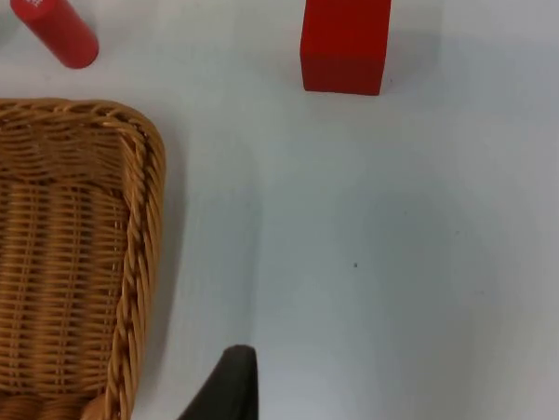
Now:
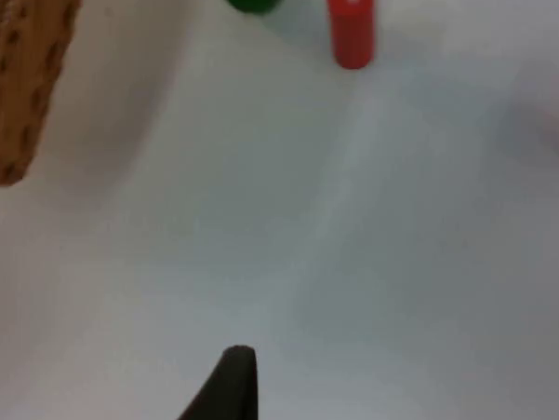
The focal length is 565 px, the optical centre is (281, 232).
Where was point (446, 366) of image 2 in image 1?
[255, 305]
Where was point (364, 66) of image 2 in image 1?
[94, 60]
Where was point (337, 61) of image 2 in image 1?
[66, 65]
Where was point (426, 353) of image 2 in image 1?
[234, 301]
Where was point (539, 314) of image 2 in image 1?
[318, 227]
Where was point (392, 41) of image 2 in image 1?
[113, 29]
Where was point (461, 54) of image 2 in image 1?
[179, 21]
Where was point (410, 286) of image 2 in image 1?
[202, 246]
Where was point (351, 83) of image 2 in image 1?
[87, 80]
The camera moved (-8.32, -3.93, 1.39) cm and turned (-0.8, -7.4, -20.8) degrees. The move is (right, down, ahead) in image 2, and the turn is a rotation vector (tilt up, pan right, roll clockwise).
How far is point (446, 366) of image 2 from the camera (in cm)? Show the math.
In image 1: (255, 305)
Lens distortion: small
With the camera's turn undone = (255, 305) rotated by (0.8, 7.4, 20.8) degrees = (304, 296)
Disparity in x = 304 − 446 = -142 px
Pixels from centre = 304 − 281 = 23 px
Depth = (focal length × move right − pixels from centre × move ahead) ÷ disparity = (565 × (-8.32) − 23 × 1.39) ÷ (-142) = (-4700.8 − 31.97) ÷ (-142) = -4732.77 ÷ (-142) = 33.3 cm
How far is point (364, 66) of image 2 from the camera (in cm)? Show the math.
In image 1: (94, 60)
Lens distortion: small
With the camera's turn undone = (94, 60) rotated by (0.8, 7.4, 20.8) degrees = (242, 15)
Disparity in x = 242 − 364 = -122 px
Pixels from centre = 242 − 281 = -39 px
Depth = (focal length × move right − pixels from centre × move ahead) ÷ disparity = (565 × (-8.32) − (-39) × 1.39) ÷ (-122) = (-4700.8 − (-54.21)) ÷ (-122) = -4646.59 ÷ (-122) = 38.1 cm
